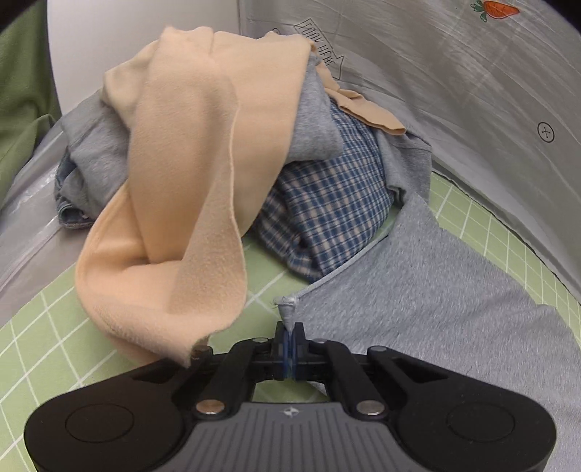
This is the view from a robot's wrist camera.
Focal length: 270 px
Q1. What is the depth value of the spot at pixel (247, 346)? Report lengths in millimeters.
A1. I'd say 95 millimeters.

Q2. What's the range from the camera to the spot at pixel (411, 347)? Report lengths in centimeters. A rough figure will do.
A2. It's about 17 centimeters away.

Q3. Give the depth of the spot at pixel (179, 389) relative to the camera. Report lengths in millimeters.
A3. I'd say 63 millimeters.

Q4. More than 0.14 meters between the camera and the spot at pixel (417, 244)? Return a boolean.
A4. true

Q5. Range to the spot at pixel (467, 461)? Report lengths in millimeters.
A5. About 33 millimeters.

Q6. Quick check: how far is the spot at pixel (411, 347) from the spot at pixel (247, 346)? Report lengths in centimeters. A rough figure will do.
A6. Best guess: 13 centimeters.

